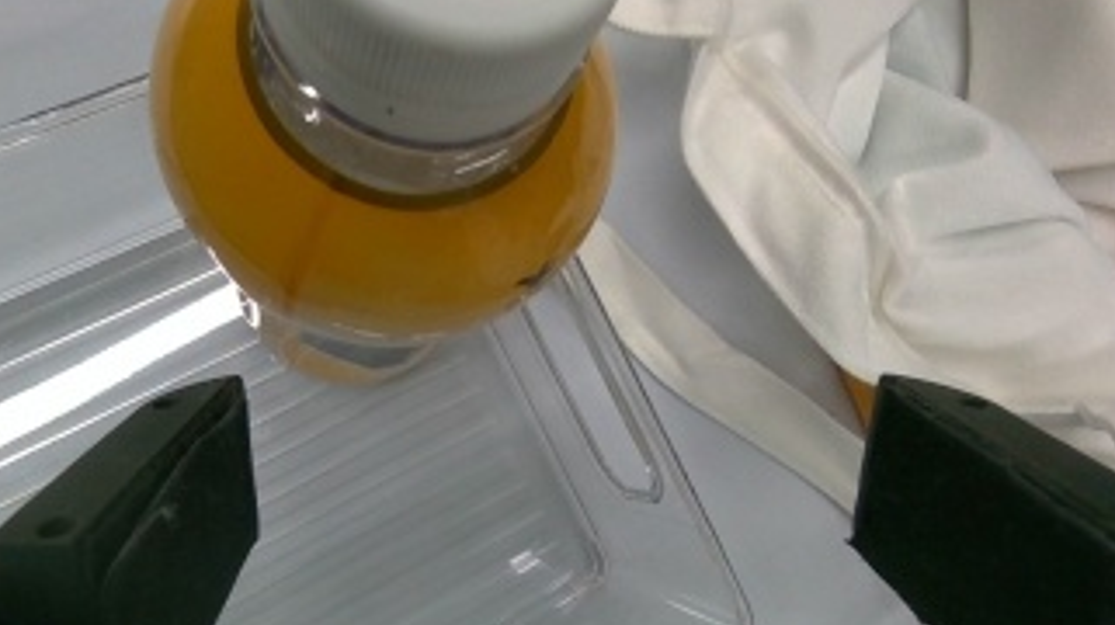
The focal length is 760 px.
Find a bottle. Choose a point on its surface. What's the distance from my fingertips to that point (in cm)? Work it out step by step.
Where the fingertips would meet: pixel (544, 417), depth ≈ 11.4 cm
Bottle: pixel (383, 116), depth ≈ 6.7 cm
Forward = object depth - fingertip depth = 6.7 - 11.4 = -4.7 cm
Right of the fingertips ≈ -1.8 cm
Down from the fingertips ≈ -3.0 cm
Total distance = √(forward² + right² + down²) = √((-4.7)² + (-1.8)² + (-3.0)²) = 5.9 cm
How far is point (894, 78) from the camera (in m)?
0.232
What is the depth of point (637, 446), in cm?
24.3
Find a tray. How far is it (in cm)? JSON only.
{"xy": [488, 616], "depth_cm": 22.9}
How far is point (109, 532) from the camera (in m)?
0.066
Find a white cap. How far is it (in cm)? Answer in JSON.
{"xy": [435, 39], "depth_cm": 5.6}
